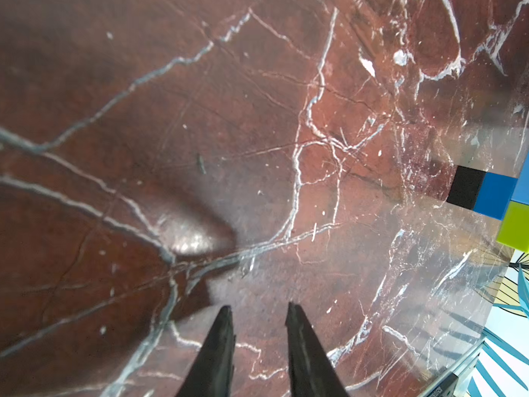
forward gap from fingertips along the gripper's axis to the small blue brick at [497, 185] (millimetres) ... 111
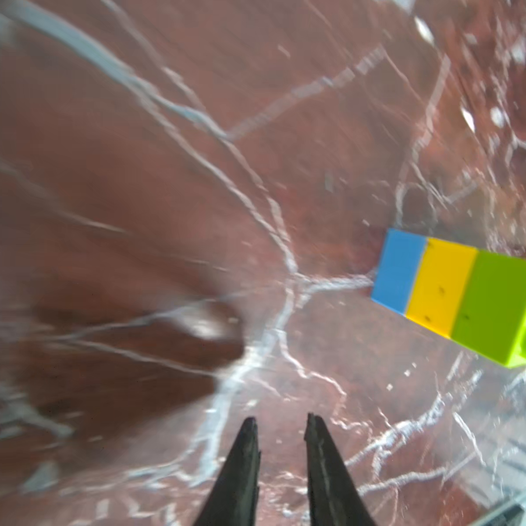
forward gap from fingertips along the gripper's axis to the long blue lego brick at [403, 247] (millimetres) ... 53
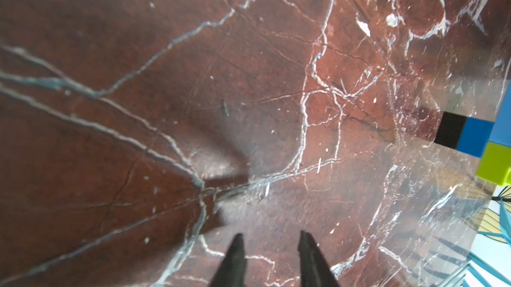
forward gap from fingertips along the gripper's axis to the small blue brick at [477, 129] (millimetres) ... 110
